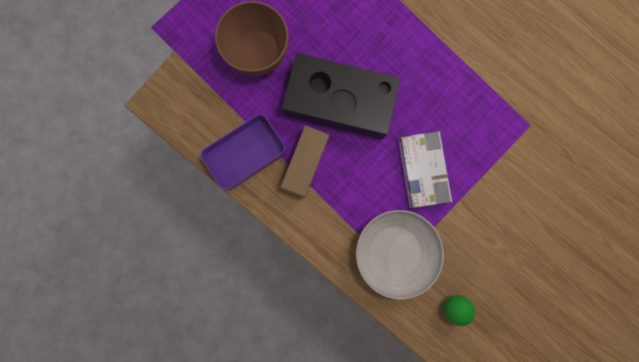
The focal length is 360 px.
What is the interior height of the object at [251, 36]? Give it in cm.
5
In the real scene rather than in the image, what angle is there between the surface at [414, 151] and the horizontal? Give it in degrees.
0
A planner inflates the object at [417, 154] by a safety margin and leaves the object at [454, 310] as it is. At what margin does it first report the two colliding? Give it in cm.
14
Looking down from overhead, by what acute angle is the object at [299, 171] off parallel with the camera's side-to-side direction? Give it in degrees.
69
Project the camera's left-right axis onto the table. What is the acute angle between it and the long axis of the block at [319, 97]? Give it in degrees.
14
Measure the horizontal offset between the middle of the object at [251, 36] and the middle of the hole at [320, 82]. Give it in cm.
12
